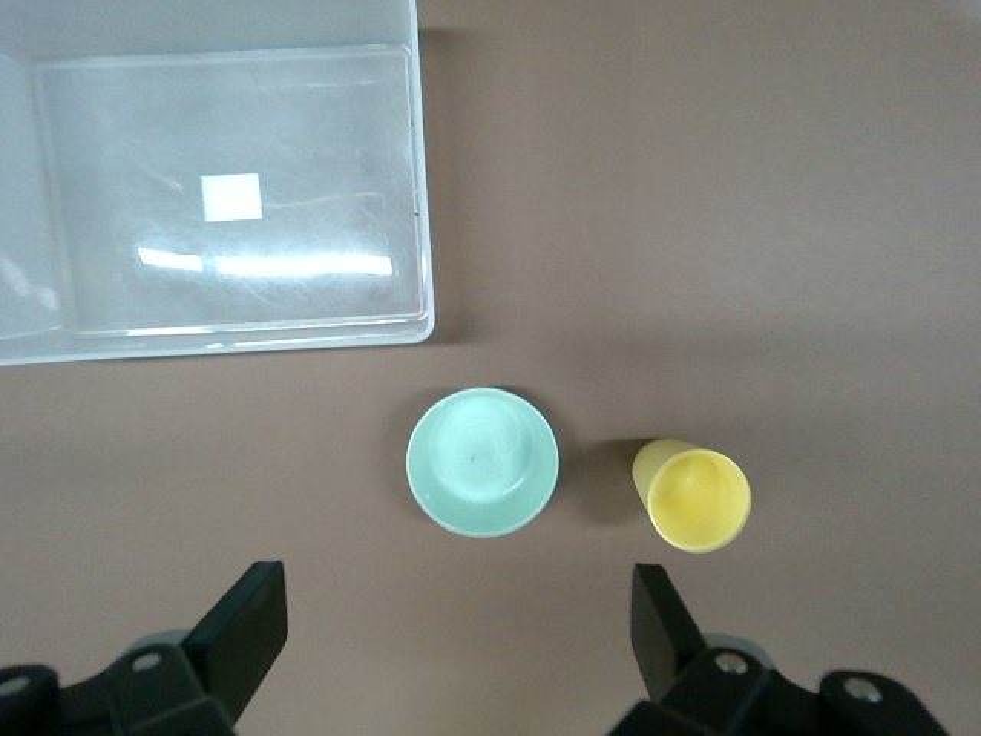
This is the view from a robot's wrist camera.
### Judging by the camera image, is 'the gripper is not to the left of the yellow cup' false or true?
false

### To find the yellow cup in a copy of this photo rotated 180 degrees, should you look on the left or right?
left

